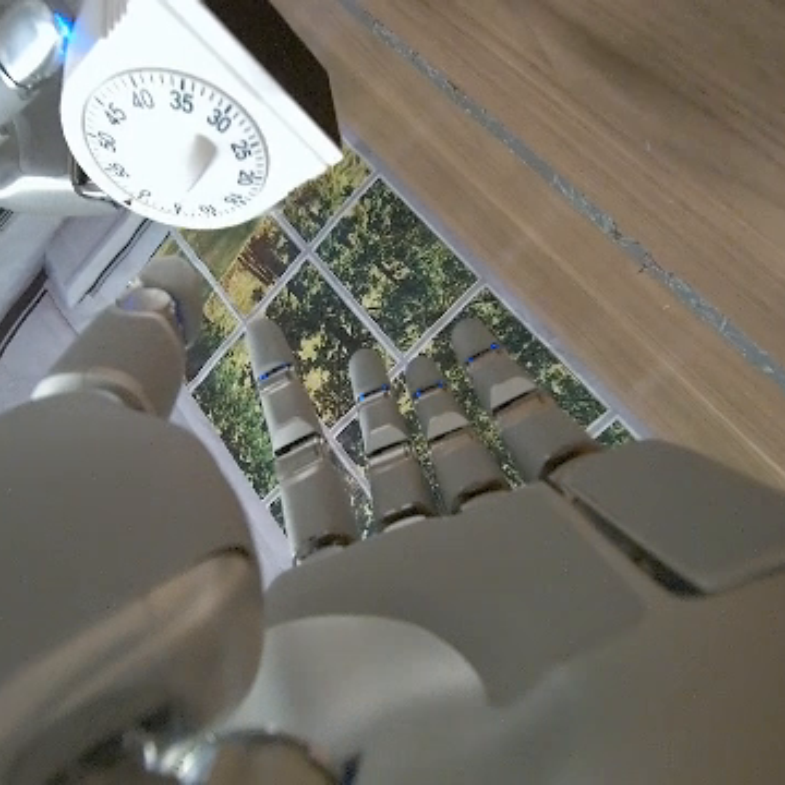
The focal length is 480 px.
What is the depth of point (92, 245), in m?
0.78
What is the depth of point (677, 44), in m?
0.17
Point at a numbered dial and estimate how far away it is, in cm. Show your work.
Position in the image: (177, 149)
Edges: (90, 148), (264, 148)
Size in the image = 264 - 90 = 174 px
Real size ≈ 6.2 cm
Depth = focal length * real size / size in the image = 480 * 6.2 / 174 = 17.1 cm
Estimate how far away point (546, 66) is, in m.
0.23
